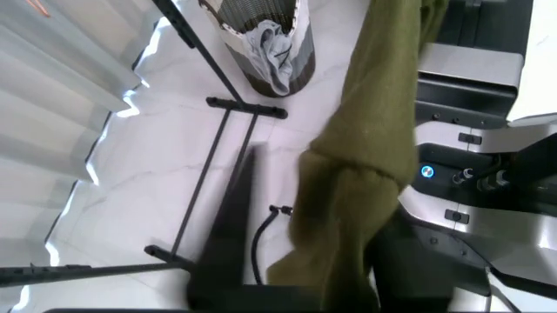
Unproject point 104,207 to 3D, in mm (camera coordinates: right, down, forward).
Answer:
(-816, 231, 1323)

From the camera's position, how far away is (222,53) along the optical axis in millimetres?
1445

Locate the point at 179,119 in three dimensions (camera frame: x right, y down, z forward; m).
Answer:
(-0.478, -0.193, 1.383)

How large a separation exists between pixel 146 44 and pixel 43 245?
114.7cm

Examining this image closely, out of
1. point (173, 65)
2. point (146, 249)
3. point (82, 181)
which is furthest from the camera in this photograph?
point (173, 65)

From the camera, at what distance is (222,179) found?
121.8 centimetres

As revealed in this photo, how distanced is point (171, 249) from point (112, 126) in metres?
0.756

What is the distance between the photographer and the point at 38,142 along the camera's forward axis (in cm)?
120.6

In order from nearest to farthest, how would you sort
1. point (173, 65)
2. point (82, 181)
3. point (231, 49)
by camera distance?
point (231, 49) → point (82, 181) → point (173, 65)

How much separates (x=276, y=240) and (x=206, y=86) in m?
0.830

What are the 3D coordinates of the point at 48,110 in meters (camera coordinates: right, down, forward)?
(-0.998, -0.210, 1.212)

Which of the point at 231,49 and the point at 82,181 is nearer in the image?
the point at 231,49

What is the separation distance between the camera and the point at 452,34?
24.40 inches

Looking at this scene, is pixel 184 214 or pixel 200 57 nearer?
pixel 184 214

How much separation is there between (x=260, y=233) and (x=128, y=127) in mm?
907

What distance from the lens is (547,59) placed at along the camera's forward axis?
35.76 inches

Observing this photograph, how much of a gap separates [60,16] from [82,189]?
0.782 m

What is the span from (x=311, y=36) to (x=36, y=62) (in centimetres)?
109.0

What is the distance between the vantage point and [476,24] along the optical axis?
615 mm

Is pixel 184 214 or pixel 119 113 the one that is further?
pixel 119 113

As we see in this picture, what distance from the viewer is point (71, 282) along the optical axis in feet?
4.078

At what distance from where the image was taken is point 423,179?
1.962ft

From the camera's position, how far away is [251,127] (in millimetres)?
1259
